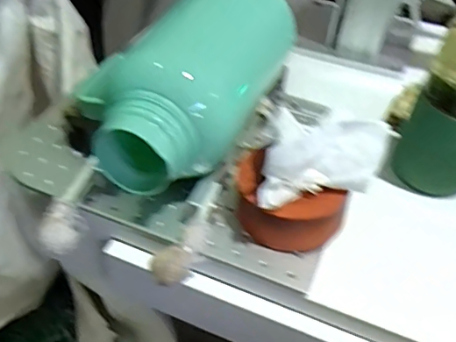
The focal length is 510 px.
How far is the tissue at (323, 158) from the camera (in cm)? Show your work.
Edge pixels: (265, 158), (385, 158)
Actual size ~ 10.0 cm
Apparent size = 385 - 265 = 120 px
Distance from the camera = focal length * actual size / apparent size = 510 * 10.0 / 120 = 42.5 cm
